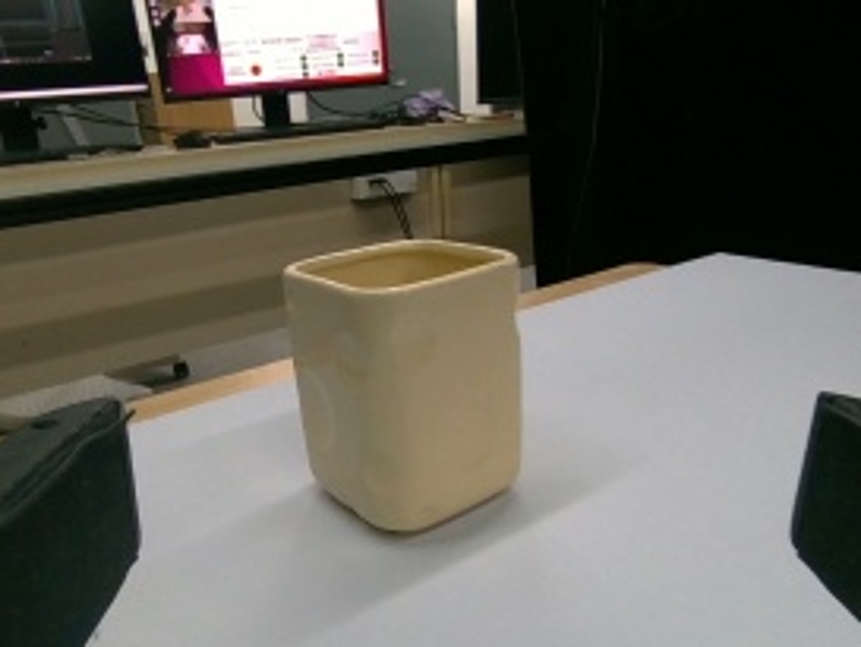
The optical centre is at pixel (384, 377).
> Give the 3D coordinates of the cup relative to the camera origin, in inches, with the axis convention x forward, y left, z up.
(10.1, -0.3, 0.0)
